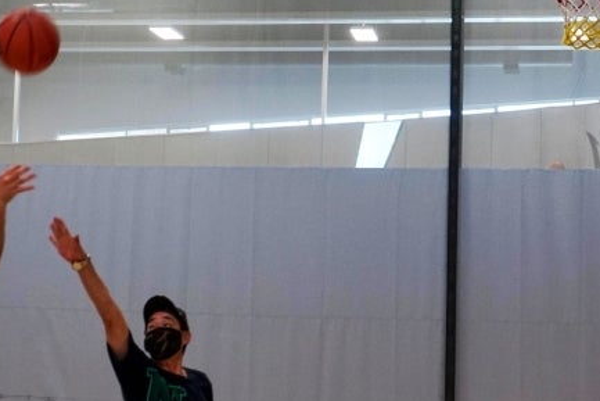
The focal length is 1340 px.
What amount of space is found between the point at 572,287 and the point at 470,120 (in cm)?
199

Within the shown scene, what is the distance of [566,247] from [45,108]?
5.77 metres

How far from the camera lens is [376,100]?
546 inches

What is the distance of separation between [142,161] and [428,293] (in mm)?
3377

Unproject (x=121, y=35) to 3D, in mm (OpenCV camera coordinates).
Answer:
(-1933, -1782, 14489)

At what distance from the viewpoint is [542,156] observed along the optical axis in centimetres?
1349

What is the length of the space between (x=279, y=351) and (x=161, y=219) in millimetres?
1878

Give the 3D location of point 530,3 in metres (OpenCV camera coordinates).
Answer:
(2.36, -2.01, 13.72)

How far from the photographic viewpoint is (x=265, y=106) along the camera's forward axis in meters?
14.2

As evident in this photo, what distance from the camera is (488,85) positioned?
44.8 ft

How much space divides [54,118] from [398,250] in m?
4.04

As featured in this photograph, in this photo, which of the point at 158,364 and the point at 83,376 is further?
the point at 83,376

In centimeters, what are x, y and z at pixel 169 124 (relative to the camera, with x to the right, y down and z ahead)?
(-140, -82, 1434)

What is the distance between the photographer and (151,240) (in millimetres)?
14163

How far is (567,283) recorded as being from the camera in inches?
525

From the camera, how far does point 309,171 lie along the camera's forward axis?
13.9m

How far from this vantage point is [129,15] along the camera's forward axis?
1452cm

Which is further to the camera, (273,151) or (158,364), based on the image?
(273,151)

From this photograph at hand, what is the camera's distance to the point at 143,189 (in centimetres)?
1422

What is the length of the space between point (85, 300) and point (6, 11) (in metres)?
3.32
